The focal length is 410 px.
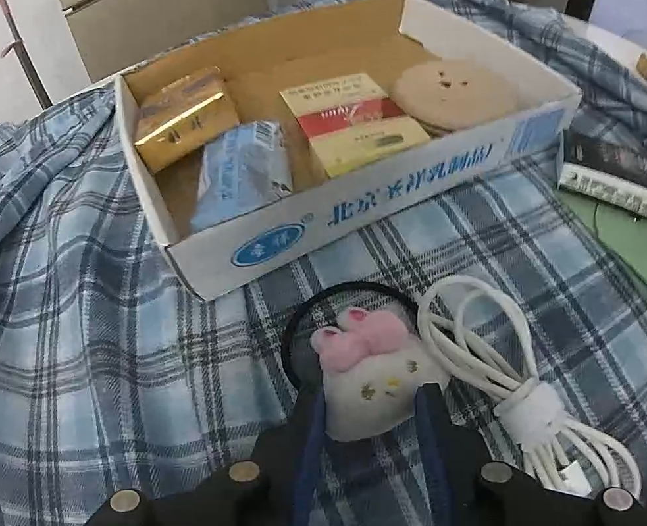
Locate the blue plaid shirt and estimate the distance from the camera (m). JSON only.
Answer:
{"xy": [42, 321], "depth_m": 0.173}

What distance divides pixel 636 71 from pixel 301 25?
1.191 feet

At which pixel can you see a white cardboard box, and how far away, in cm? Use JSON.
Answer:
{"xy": [390, 206], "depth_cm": 18.2}

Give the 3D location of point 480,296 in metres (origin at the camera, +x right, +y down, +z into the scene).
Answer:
(0.066, 0.014, 0.162)

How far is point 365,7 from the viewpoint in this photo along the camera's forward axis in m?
0.280

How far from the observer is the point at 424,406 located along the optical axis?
101 millimetres

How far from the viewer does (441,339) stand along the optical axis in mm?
126

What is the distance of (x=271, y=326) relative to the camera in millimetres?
161

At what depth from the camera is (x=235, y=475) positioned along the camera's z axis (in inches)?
2.90

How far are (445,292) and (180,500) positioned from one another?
0.127 m

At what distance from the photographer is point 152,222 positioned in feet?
0.463

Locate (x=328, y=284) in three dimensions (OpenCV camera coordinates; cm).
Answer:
(0.2, 0.9, 17.2)

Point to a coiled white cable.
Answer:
(509, 373)

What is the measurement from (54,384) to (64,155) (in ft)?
0.563

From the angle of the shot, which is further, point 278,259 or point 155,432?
point 278,259

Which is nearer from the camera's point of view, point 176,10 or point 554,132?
point 554,132

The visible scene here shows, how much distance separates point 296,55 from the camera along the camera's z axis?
28.6cm

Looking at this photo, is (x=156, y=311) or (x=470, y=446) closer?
(x=470, y=446)

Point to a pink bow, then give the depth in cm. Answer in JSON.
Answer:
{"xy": [347, 350], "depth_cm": 12.6}

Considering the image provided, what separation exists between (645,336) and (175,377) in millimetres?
209

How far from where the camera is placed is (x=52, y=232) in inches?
7.61
